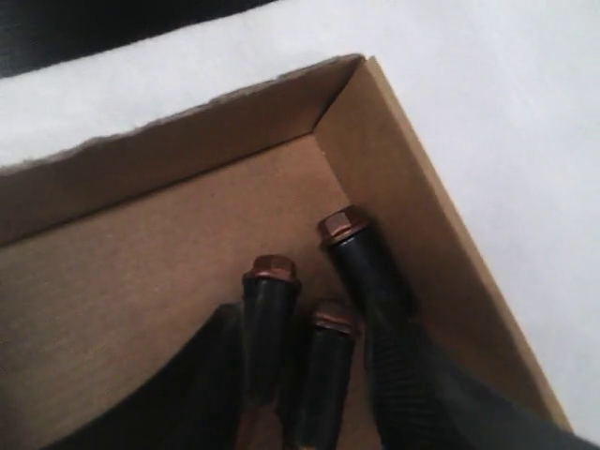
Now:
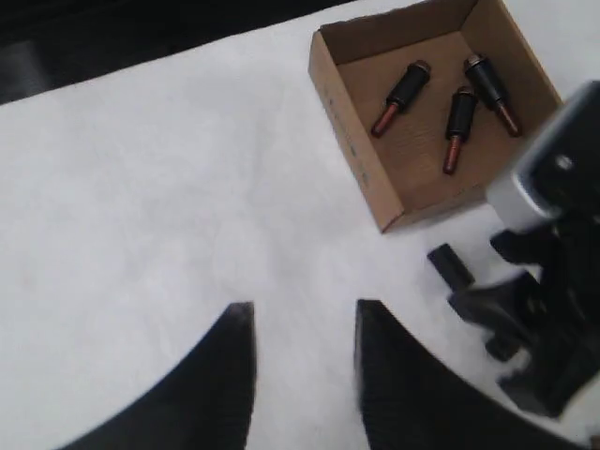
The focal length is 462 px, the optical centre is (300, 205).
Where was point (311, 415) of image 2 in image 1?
out of view
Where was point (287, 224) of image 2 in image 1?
out of view
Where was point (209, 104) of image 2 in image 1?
out of view
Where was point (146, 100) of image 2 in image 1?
out of view
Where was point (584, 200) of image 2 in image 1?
moved
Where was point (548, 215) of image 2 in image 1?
moved
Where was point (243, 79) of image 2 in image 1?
out of view
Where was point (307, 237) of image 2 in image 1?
out of view
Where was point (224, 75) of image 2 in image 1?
out of view
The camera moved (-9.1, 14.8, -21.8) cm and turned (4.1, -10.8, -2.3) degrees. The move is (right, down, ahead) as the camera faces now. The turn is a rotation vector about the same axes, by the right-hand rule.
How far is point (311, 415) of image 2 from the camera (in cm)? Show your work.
In image 1: out of view, so can't triangulate
Estimated depth ≈ 30.3 cm
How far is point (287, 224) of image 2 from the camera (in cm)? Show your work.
In image 1: out of view, so can't triangulate
Estimated depth ≈ 33.7 cm
